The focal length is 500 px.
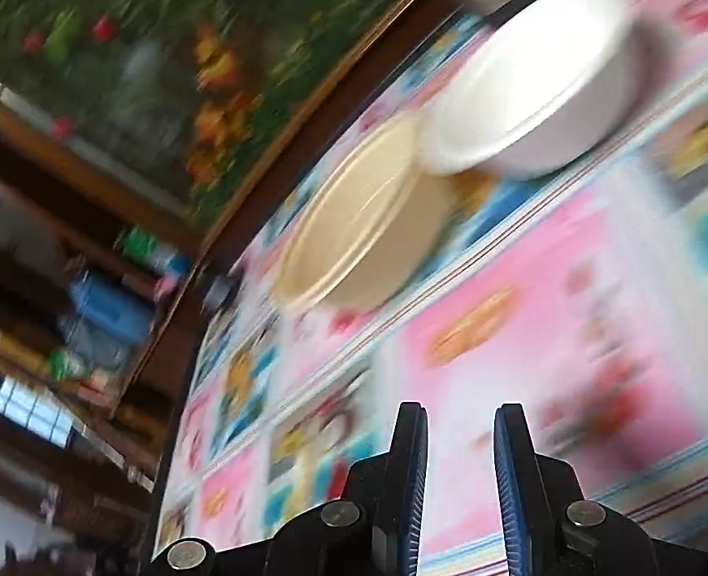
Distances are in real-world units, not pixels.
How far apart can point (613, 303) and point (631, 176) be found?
60 millimetres

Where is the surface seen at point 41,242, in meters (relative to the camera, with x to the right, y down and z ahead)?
(-1.514, -0.221, 2.060)

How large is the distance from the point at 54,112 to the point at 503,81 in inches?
63.29

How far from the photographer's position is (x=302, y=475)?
28.4 centimetres

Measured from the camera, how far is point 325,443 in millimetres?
277

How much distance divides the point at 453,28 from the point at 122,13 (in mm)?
1111

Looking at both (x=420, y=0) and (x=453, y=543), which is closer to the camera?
(x=453, y=543)

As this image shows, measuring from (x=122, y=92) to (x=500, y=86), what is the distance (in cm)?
140.4

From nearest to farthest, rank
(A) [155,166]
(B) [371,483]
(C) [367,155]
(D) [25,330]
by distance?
(B) [371,483]
(C) [367,155]
(A) [155,166]
(D) [25,330]

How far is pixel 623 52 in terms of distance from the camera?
0.17m

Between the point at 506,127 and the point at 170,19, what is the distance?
1.26 meters

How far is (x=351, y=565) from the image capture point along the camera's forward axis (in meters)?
0.07

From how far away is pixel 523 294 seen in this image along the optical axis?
0.661 feet

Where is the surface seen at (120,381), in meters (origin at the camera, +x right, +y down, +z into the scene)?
(-0.997, 0.377, 1.928)

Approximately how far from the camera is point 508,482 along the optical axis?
0.09 meters

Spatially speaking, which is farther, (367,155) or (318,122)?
(318,122)

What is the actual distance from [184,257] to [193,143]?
38.1cm

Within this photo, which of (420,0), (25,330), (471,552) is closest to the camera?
(471,552)

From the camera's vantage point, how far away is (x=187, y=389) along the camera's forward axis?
0.68 meters

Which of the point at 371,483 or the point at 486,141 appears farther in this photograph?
the point at 486,141

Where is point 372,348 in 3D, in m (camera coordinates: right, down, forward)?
(0.010, 0.034, 0.286)

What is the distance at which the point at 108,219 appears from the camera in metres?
1.66

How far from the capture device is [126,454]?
216.5cm
